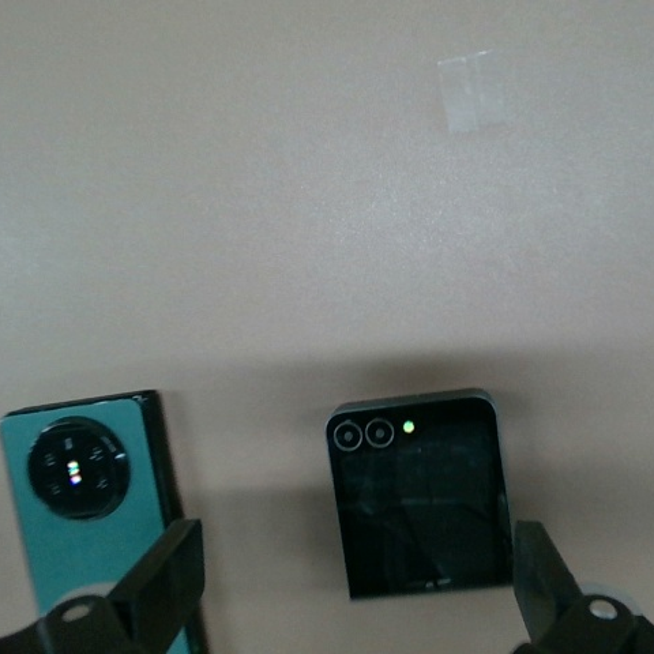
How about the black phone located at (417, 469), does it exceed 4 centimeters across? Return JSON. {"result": true}
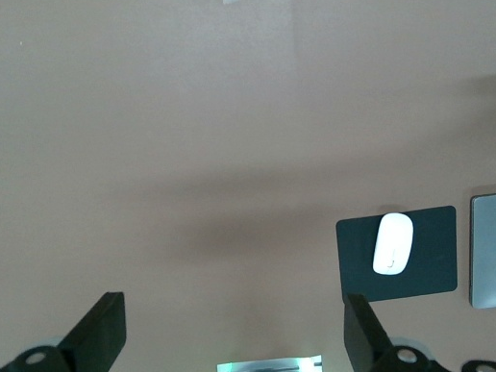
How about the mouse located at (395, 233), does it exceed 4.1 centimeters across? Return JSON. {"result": true}
